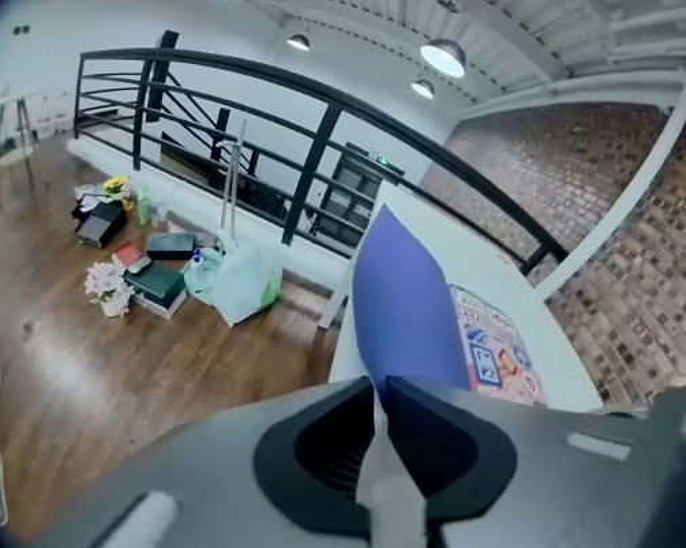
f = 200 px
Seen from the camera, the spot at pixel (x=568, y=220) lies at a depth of 90 cm.
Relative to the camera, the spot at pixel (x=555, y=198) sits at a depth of 104 cm.
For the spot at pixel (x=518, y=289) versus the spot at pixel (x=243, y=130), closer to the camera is the spot at pixel (x=518, y=289).
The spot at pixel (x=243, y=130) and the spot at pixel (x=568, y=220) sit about 195 cm from each other.
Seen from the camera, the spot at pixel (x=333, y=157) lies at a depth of 564 cm.
